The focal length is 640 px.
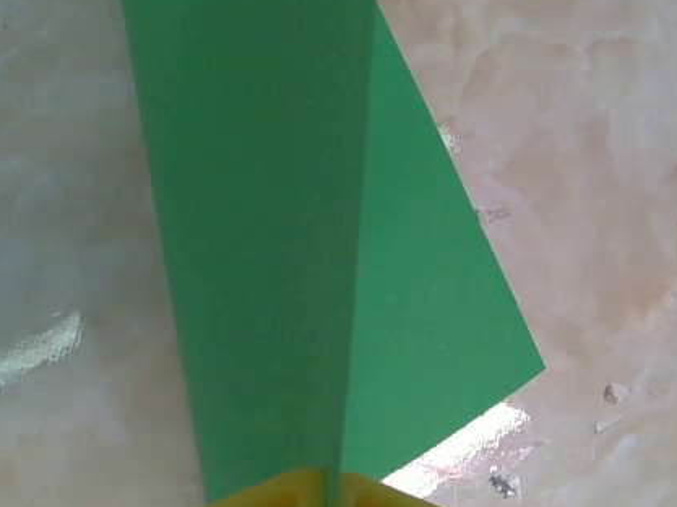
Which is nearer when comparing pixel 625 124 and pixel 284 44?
pixel 284 44

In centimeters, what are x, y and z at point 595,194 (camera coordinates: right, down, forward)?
(8.0, -1.8, 20.1)

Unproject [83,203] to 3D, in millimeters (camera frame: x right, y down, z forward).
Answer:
(-63, -12, 156)

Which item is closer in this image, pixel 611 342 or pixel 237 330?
pixel 237 330

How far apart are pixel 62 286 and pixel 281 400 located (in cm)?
6.3

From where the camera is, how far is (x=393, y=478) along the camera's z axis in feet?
0.588

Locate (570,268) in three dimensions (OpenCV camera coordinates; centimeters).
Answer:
(7.1, 0.5, 19.8)

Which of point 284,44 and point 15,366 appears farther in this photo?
point 284,44

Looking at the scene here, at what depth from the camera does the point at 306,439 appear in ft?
0.568

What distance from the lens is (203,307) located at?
0.165m

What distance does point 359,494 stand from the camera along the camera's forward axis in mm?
81

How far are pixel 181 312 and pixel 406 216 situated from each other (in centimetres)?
6.7

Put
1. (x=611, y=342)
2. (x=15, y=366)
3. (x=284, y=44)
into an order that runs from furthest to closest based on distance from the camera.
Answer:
1. (x=611, y=342)
2. (x=284, y=44)
3. (x=15, y=366)

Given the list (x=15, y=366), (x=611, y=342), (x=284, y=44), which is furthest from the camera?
(x=611, y=342)

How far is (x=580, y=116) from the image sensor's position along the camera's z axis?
0.657 feet

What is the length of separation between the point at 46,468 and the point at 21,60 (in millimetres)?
99

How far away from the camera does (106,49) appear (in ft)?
0.520

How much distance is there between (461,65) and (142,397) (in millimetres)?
128

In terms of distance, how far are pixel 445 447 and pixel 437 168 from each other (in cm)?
8.0

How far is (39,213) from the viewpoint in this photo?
0.500ft

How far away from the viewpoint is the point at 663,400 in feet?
0.679

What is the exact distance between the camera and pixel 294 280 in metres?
0.175

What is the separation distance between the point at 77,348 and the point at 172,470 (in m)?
0.039
